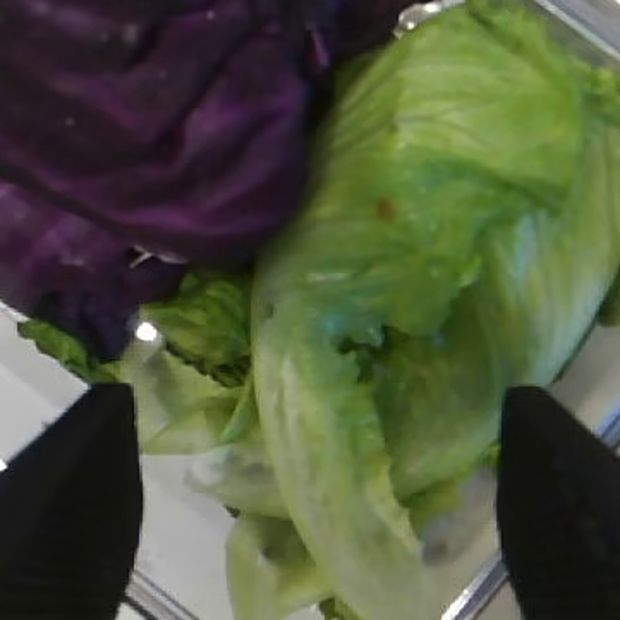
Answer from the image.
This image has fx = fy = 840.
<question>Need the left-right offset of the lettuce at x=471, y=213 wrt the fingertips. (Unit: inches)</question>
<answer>The left/right gap between the gripper fingers and the lettuce at x=471, y=213 measures 1 inch to the right.</answer>
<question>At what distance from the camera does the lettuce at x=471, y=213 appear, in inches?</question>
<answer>The lettuce at x=471, y=213 is at a depth of 6 inches.</answer>
